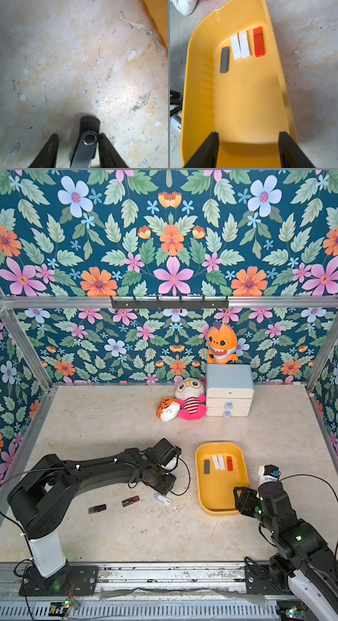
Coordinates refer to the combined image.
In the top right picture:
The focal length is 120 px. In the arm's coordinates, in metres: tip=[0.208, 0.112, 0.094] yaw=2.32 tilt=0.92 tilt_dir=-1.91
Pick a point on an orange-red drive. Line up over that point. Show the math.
Orange-red drive: at (259, 42)
Spot straight below the gripper: (275, 128)
Offset right in the picture ≈ -0.018 m
Offset up in the picture ≈ 0.134 m
Picture right, in the arm's axes = (cos(yaw), sin(yaw)) = (cos(2.32), sin(2.32)) = (-0.681, 0.732)
Picture up, in the arm's axes = (-sin(yaw), cos(yaw)) = (-0.732, -0.681)
Move = offset right × picture right + offset up × picture up = -0.018 × (-0.681, 0.732) + 0.134 × (-0.732, -0.681) = (-0.086, -0.104) m
Target = tip + move = (0.208, 0.112) + (-0.086, -0.104) = (0.122, 0.008) m
Distance to move = √((-0.086)² + (-0.104)²) = 0.135 m
Lined up already (within 0.02 m)? 0.135 ≥ 0.02, so no
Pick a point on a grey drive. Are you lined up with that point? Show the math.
Grey drive: at (224, 59)
Spot straight below the gripper: (275, 128)
Offset right in the picture ≈ -0.098 m
Offset up in the picture ≈ 0.120 m
Picture right, in the arm's axes = (cos(yaw), sin(yaw)) = (cos(2.32), sin(2.32)) = (-0.681, 0.732)
Picture up, in the arm's axes = (-sin(yaw), cos(yaw)) = (-0.732, -0.681)
Move = offset right × picture right + offset up × picture up = -0.098 × (-0.681, 0.732) + 0.120 × (-0.732, -0.681) = (-0.021, -0.153) m
Target = tip + move = (0.208, 0.112) + (-0.021, -0.153) = (0.187, -0.041) m
Distance to move = √((-0.021)² + (-0.153)²) = 0.154 m
Lined up (within 0.02 m)? 0.154 ≥ 0.02, so no
